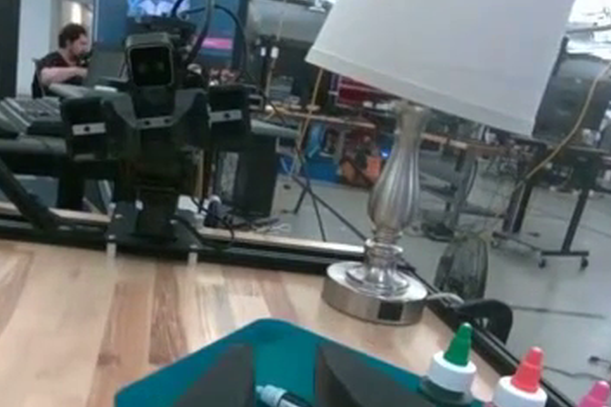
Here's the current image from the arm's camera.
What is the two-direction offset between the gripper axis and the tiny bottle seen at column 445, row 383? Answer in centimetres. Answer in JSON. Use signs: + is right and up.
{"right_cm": 12.3, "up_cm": -13.3}
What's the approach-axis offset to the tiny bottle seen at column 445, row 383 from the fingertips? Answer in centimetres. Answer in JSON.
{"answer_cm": 20.4}
